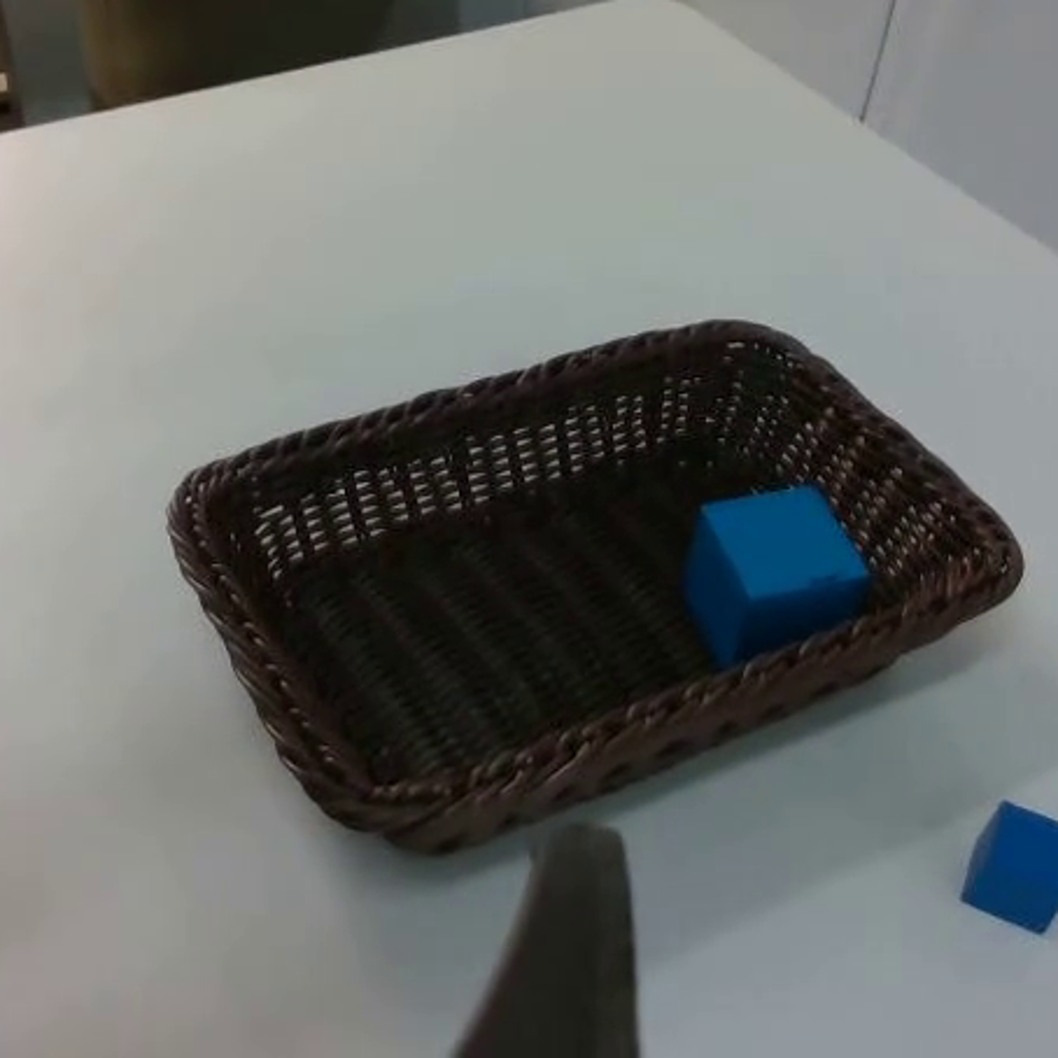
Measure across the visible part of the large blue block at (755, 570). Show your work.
Real size ~ 6.9 cm
Endpoints: (686, 598), (847, 535)
Size in pixels = sqrt((847 - 686)**2 + (598 - 535)**2) = 173 px
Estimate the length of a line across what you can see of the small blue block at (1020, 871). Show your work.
Real size ~ 4.0 cm
Endpoints: (1001, 919), (1044, 816)
Size in pixels = sqrt((1044 - 1001)**2 + (919 - 816)**2) = 112 px
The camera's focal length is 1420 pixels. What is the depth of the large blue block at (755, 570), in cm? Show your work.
Depth = focal length * real size / size in pixels = 1420 * 6.9 / 173 = 56.6 cm
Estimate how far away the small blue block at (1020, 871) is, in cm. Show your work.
Depth = focal length * real size / size in pixels = 1420 * 4.0 / 112 = 50.7 cm
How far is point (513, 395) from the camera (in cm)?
60.2
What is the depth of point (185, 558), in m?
0.515
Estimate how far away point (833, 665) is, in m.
0.504
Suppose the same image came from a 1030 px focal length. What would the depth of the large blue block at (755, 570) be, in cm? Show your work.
Depth = focal length * real size / size in pixels = 1030 * 6.9 / 173 = 41.1 cm
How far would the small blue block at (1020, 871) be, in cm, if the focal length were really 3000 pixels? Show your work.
Depth = focal length * real size / size in pixels = 3000 * 4.0 / 112 = 107.1 cm
